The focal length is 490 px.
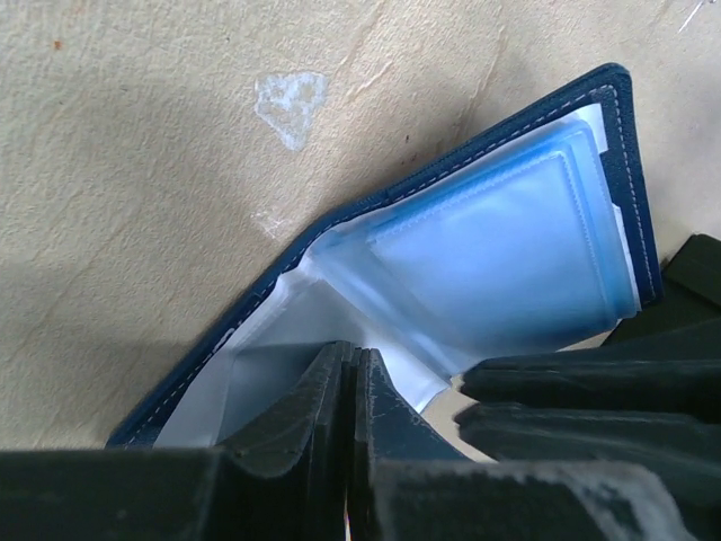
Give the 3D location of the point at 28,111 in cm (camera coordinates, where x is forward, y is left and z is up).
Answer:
(8.4, 5.6, 2.7)

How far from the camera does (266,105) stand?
0.342ft

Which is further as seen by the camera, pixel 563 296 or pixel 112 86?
pixel 563 296

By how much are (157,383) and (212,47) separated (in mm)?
83

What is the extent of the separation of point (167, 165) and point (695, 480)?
0.496 feet

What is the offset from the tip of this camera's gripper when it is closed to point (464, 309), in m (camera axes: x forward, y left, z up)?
(0.002, -0.035, 0.013)

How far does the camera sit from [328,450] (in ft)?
0.264

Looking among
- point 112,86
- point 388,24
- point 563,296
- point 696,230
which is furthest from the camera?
point 696,230

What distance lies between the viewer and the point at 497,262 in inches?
5.29

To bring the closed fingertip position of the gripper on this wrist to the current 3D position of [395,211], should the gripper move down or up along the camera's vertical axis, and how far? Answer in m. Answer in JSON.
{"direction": "up", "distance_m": 0.040}

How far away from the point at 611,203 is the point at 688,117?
0.113 meters

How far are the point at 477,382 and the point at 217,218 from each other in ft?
0.306

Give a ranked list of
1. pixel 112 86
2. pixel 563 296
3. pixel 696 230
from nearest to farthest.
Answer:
pixel 112 86 < pixel 563 296 < pixel 696 230

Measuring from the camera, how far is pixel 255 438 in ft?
0.255

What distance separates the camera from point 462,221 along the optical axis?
0.121 meters

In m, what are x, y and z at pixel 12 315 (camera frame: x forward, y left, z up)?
(0.099, 0.070, -0.009)

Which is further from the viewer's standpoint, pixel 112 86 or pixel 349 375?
pixel 349 375

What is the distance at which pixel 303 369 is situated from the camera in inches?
5.75

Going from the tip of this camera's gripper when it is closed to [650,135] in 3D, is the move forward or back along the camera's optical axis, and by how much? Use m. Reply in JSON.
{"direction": "forward", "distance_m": 0.041}

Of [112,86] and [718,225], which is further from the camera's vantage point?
[718,225]

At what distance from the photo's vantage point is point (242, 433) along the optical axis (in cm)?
8.1

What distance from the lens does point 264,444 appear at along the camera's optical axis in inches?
2.94

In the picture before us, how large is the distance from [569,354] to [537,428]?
2.9 centimetres

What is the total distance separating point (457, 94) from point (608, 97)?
3.9 centimetres

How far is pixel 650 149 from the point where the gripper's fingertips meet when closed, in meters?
0.150

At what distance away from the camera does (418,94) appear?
0.123m

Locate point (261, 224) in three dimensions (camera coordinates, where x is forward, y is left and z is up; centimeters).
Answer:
(11.8, 2.4, 1.1)
